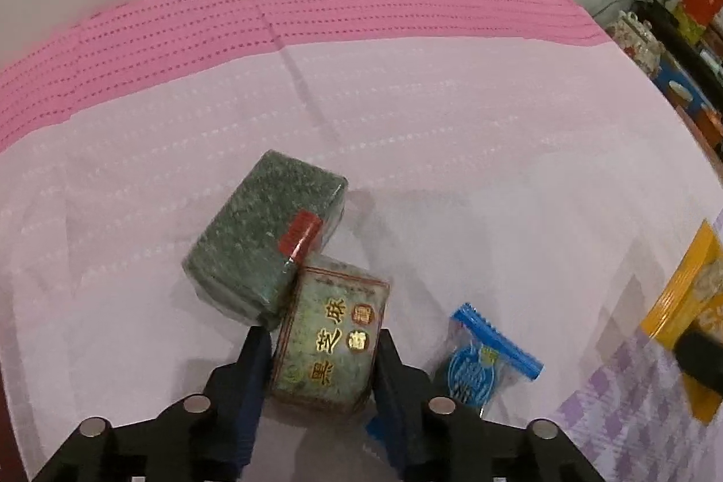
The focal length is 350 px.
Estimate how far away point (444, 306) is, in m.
0.135
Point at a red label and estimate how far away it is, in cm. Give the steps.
Pixel: (304, 229)
Endpoints: (286, 256), (315, 213)
Span in the image = √((315 − 286)² + (256 − 213)²) = 52 px
Real span ≈ 1.8 cm
Distance = focal length × real span / span in the image = 350 × 1.8 / 52 = 12.1 cm
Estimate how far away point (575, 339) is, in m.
0.129
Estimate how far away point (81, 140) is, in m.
0.167
